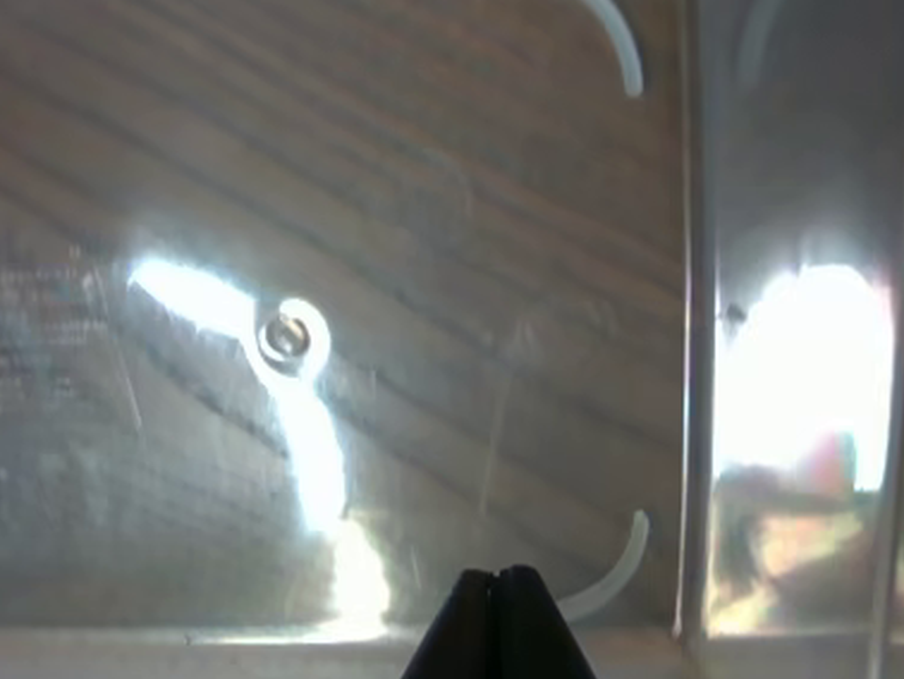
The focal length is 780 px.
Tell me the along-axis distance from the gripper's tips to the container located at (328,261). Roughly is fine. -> About 0.09 metres
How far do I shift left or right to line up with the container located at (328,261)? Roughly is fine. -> Left 0.03 metres
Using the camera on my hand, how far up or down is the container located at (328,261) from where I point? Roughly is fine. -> Up 0.02 metres
